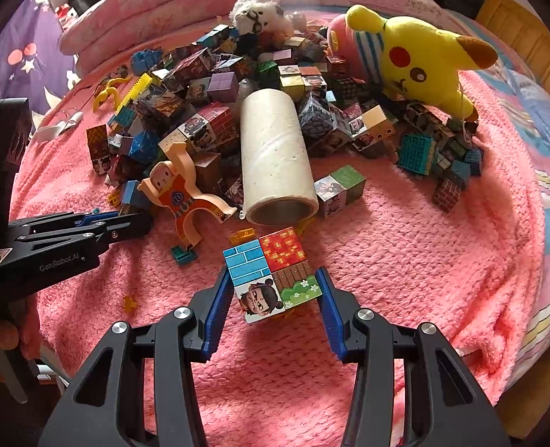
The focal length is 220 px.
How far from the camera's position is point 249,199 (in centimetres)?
12.8

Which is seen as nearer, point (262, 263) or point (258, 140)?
point (262, 263)

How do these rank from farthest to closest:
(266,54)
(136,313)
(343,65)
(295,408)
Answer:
(266,54), (343,65), (136,313), (295,408)

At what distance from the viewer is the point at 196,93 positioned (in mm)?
151

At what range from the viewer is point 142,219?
151 mm

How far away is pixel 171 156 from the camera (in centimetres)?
13.1

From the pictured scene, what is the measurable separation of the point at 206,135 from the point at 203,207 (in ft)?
0.185

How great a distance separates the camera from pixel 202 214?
167 millimetres

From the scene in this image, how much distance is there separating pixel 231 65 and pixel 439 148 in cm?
20.9

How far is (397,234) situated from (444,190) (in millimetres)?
63

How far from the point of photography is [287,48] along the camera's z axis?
200 millimetres

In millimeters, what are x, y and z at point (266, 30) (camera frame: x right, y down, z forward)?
(-10, -240, 197)

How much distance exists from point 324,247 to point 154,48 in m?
0.634

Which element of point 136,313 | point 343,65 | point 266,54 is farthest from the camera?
point 266,54

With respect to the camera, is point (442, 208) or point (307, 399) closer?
point (307, 399)

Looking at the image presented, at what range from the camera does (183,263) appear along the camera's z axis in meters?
0.148

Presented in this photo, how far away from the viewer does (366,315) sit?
7.6cm

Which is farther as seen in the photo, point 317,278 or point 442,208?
point 442,208

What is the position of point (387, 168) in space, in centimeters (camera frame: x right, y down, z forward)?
(10.4, -5.0, 18.1)

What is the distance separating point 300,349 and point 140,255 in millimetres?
137

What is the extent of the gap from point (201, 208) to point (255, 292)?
0.069 meters

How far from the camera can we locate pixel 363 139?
0.169 m

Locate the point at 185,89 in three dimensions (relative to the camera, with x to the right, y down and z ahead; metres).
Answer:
(-0.079, -0.117, 0.157)
